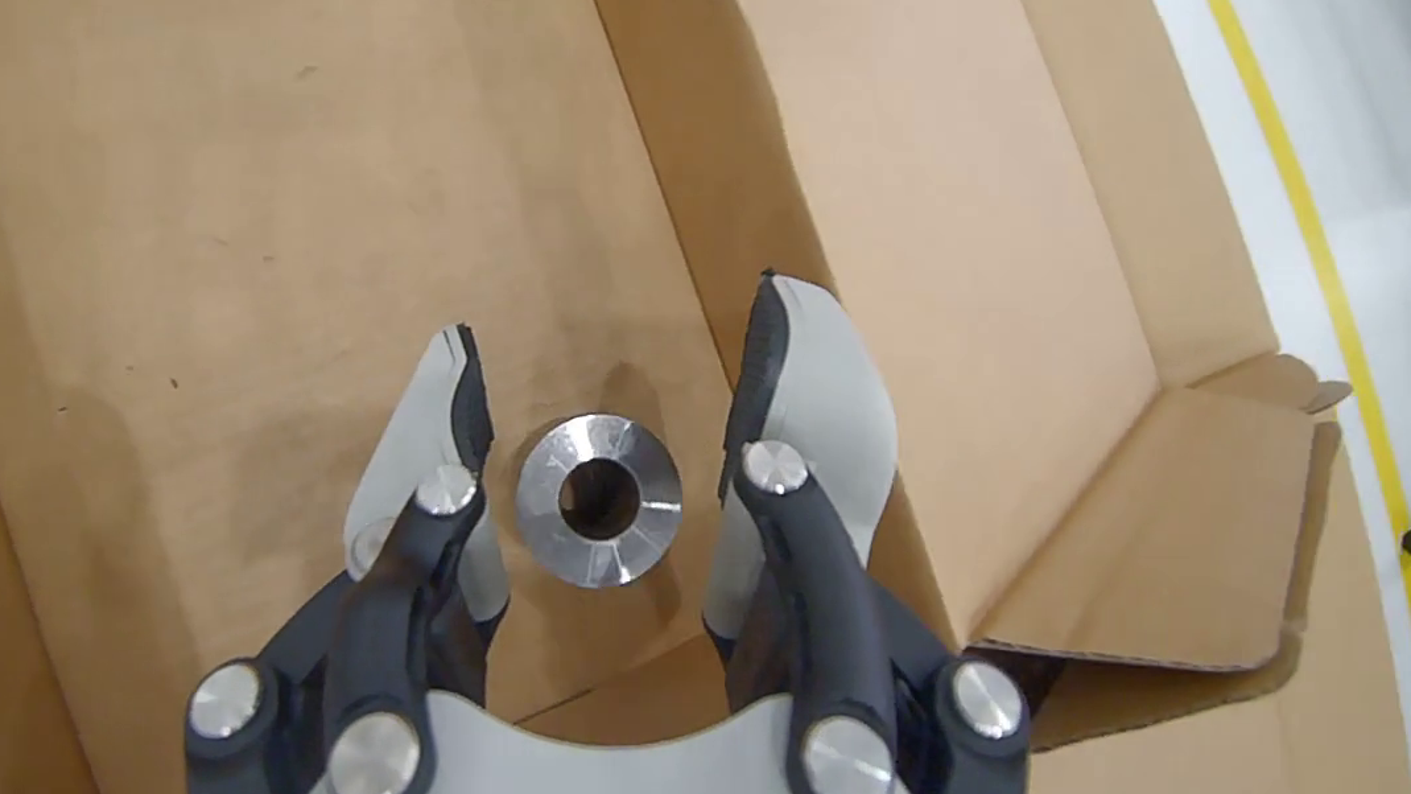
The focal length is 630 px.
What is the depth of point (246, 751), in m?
0.064
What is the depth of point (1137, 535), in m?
0.165
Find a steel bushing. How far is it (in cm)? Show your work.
Pixel: (602, 559)
Edge pixels: (598, 414), (598, 588)
Apparent size = 588 - 414 = 174 px
Real size ~ 3.8 cm
Depth = focal length * real size / apparent size = 630 * 3.8 / 174 = 13.8 cm
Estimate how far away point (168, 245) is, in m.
0.171
